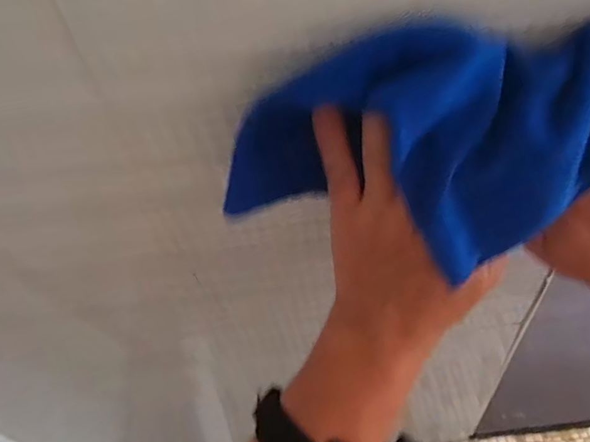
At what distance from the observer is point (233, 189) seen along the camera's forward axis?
26.2 centimetres

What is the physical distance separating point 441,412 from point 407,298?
0.69 m

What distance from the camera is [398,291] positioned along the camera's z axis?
27.7cm

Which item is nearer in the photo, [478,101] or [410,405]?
[478,101]

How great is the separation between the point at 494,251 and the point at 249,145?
14.0 cm

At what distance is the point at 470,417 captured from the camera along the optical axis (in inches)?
33.59

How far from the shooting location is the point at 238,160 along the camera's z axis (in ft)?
0.83

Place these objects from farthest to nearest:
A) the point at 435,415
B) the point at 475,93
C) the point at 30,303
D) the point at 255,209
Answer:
the point at 435,415
the point at 30,303
the point at 255,209
the point at 475,93

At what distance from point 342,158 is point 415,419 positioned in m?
0.73

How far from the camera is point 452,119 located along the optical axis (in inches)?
8.97

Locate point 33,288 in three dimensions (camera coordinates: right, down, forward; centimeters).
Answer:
(-29.6, 7.5, 61.8)

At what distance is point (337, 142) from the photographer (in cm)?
26.6

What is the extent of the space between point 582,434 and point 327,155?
2.680 feet

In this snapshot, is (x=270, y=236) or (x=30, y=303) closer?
(x=270, y=236)

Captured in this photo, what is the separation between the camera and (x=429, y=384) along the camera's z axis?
0.89 metres

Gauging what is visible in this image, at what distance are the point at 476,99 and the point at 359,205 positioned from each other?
0.09 metres

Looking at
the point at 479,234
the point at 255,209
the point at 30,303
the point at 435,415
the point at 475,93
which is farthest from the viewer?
the point at 435,415

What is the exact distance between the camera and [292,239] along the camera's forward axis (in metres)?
0.37

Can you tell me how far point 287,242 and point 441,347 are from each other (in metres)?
0.65

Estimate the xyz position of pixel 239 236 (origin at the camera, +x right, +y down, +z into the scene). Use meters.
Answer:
(-0.038, 0.010, 0.362)

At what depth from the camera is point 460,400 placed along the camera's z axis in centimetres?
87.0

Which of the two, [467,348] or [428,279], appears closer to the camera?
[428,279]

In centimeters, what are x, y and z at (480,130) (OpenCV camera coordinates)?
(9.1, -4.4, 22.8)
